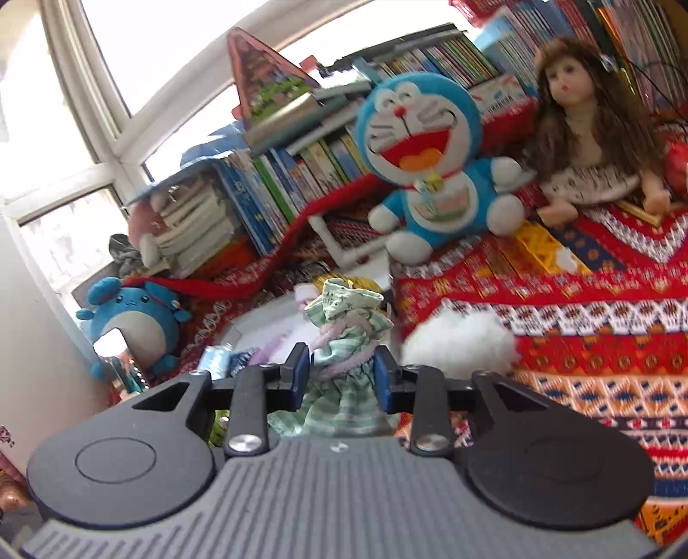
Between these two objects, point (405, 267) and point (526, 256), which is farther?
point (405, 267)

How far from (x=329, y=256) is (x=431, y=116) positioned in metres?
0.334

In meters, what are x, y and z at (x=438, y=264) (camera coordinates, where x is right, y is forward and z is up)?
(0.125, 0.394, 0.012)

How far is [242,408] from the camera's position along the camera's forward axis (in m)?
0.070

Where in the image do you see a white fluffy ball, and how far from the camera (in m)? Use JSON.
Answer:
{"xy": [460, 344], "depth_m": 0.202}

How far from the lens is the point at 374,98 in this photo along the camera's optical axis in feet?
1.203

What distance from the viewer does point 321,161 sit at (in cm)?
57.7

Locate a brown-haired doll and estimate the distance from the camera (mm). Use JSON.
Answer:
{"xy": [589, 129], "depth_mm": 274}

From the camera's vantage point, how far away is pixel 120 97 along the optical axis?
2.412 feet

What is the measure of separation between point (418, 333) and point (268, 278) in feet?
1.366

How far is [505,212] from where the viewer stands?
0.350m

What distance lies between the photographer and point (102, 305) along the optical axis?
537mm

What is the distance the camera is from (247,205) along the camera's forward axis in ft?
1.941

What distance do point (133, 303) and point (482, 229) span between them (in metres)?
0.651

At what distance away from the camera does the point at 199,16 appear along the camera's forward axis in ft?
2.053

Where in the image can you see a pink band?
(348, 365)

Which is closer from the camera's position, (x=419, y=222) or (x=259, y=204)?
(x=419, y=222)

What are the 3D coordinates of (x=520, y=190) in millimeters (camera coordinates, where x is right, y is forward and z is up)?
(273, 420, 126)

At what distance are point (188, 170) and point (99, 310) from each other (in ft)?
1.143

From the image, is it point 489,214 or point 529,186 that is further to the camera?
point 529,186
